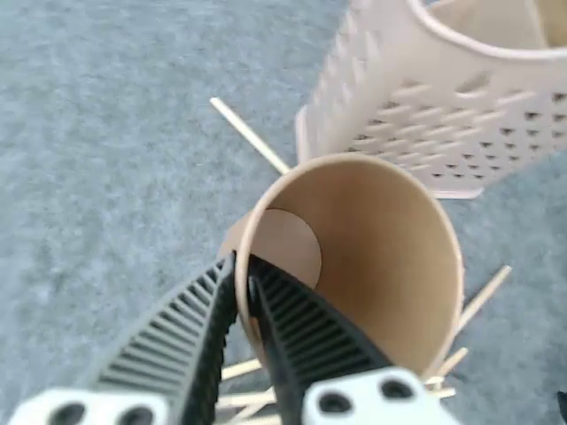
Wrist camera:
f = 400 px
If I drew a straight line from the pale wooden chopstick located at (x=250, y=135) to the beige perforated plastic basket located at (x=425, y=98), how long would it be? 0.14 metres
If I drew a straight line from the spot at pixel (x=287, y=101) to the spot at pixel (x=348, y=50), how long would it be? 0.11 metres
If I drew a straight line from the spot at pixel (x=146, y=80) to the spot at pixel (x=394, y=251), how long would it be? 0.21 metres
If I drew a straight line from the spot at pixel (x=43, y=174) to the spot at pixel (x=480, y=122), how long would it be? 0.25 metres
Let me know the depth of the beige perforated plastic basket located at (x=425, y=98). 0.17 metres
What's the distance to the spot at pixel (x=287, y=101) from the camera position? 0.30 metres
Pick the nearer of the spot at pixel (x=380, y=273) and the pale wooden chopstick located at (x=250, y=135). the spot at pixel (x=380, y=273)
